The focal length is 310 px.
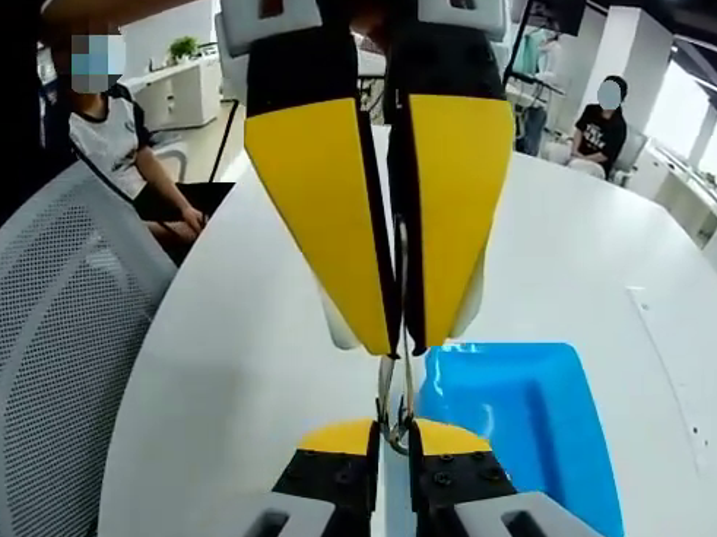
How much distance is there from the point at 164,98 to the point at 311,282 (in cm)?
365.3

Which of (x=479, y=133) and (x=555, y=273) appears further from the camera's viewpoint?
(x=555, y=273)

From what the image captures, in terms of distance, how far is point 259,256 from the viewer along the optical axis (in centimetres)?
31.2

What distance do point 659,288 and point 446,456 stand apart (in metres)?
0.53

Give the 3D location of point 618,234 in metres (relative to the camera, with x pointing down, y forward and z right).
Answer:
(-0.073, 0.429, 0.486)

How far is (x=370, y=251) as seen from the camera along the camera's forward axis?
2.13 inches

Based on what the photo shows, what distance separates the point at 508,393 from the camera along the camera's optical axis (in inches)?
8.36

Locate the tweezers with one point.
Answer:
(393, 399)

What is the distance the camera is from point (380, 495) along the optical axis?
0.16 meters

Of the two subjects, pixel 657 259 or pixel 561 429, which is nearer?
pixel 561 429

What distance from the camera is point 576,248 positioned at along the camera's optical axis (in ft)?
1.22

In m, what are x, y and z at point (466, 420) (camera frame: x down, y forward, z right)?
(0.113, 0.197, 0.077)

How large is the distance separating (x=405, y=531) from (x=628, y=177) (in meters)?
2.35

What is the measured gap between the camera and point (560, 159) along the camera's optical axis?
1636mm

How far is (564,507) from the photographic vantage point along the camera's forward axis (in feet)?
0.44

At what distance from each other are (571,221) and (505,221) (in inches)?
6.11

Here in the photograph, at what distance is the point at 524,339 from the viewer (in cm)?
25.6

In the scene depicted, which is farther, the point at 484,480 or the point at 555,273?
the point at 555,273
